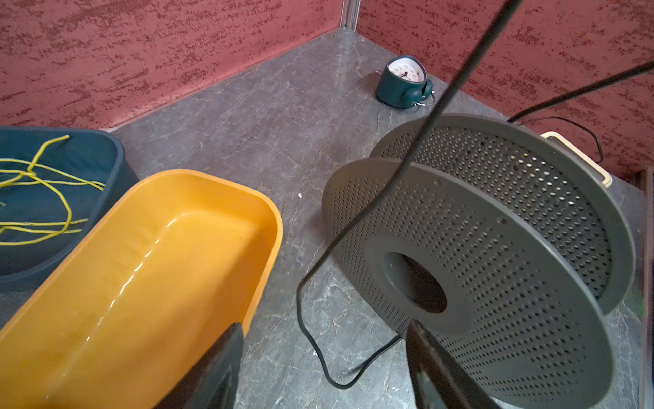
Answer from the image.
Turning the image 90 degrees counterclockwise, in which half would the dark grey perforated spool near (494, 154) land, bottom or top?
top
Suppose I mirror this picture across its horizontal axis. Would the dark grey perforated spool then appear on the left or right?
right
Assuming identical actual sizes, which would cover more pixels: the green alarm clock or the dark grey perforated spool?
the dark grey perforated spool
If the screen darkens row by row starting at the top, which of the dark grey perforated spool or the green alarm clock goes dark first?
the green alarm clock
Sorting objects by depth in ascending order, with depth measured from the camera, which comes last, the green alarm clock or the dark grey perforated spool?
the green alarm clock
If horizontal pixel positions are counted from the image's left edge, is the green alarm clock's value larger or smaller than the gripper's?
larger
